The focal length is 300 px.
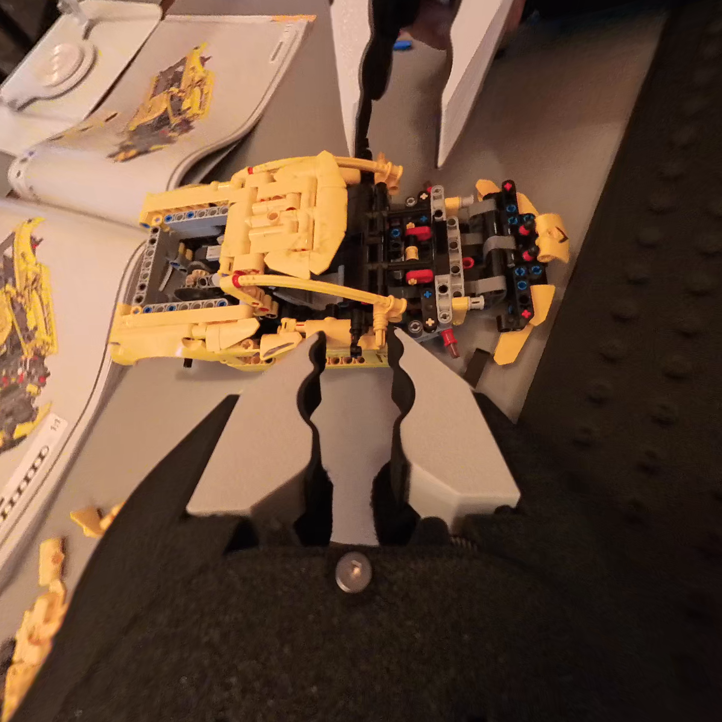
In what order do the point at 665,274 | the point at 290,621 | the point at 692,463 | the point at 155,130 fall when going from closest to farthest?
the point at 290,621 → the point at 692,463 → the point at 665,274 → the point at 155,130

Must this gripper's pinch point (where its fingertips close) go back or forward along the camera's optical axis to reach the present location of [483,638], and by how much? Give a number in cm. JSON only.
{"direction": "back", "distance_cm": 11.0}

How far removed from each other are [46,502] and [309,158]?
275mm

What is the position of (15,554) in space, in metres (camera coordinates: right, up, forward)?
(-0.224, -0.126, 0.197)

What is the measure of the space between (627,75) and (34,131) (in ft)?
1.787

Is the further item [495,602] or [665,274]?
[665,274]

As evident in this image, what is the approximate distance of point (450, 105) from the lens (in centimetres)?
14.2

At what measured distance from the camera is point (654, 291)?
0.147 m

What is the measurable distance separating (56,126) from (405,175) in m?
0.381

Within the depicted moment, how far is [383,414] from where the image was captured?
178 millimetres

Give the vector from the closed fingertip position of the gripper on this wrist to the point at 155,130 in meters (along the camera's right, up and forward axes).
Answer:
(-0.182, 0.190, 0.116)

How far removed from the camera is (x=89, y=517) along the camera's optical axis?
18.8cm

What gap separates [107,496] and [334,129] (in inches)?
12.44

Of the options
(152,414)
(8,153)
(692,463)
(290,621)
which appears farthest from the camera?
(8,153)

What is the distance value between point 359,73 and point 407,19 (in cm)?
5.9

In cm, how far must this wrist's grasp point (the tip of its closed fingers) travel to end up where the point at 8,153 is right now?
46.1

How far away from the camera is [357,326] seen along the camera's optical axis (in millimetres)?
146

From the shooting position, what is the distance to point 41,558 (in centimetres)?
19.1

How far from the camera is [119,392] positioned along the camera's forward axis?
0.218 metres

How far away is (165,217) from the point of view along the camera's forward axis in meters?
0.185

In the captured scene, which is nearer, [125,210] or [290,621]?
[290,621]

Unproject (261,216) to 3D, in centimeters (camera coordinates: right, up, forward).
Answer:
(-4.8, 7.0, 14.6)

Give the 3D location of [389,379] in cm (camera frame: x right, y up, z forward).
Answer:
(1.7, -1.1, 18.3)

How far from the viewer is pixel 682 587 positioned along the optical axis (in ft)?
0.371

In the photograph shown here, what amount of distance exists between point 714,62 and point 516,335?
196 millimetres

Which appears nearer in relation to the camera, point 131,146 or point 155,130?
point 131,146

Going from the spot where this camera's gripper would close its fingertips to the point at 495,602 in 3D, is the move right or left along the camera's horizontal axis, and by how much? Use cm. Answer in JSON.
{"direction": "right", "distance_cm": 2.1}
